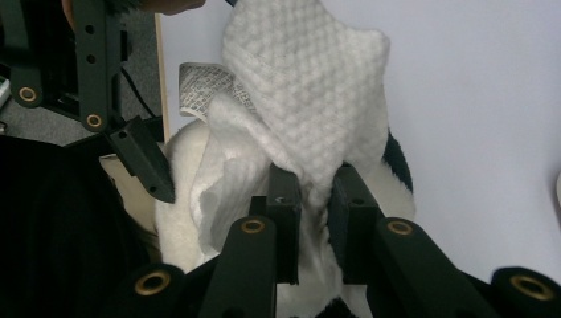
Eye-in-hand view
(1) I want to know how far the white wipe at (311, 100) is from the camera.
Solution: 0.088 m
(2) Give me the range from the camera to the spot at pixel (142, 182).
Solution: 0.129 m
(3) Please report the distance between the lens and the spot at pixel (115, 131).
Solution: 0.119 m
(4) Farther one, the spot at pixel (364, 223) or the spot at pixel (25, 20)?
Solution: the spot at pixel (25, 20)
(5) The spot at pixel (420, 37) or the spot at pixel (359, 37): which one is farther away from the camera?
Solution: the spot at pixel (420, 37)
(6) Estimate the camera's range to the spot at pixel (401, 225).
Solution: 0.070 m
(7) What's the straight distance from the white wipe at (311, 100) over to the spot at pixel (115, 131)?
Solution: 0.085 m
